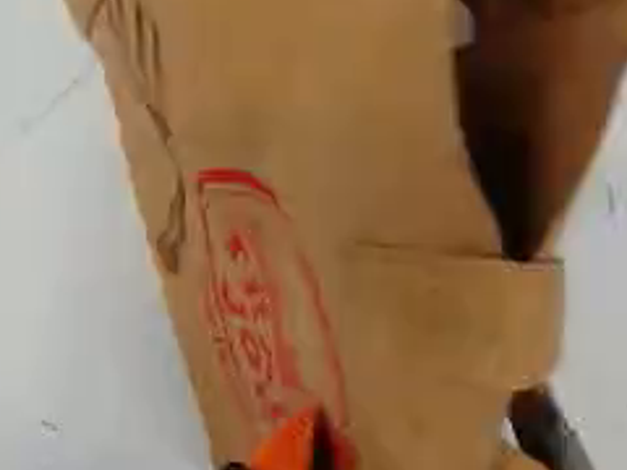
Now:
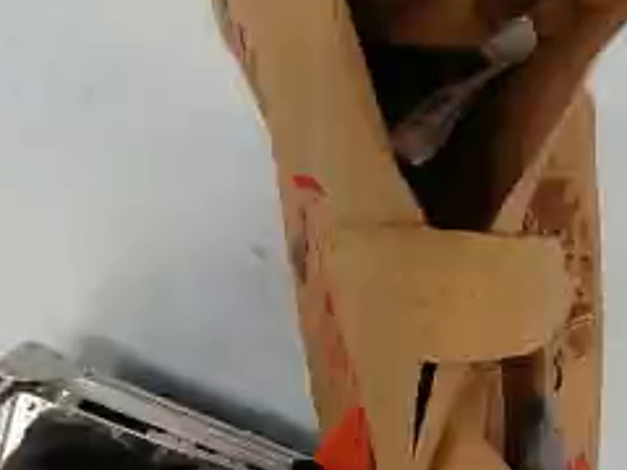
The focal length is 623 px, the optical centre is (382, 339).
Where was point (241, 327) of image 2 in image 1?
out of view
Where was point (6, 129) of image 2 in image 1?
out of view
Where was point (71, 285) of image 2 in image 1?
out of view
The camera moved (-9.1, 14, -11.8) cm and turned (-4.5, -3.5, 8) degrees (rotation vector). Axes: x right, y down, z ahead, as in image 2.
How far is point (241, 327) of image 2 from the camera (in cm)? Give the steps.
In image 1: out of view, so can't triangulate
Depth: about 61.1 cm
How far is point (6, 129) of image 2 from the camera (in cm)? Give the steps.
In image 1: out of view, so can't triangulate
Depth: about 54.0 cm
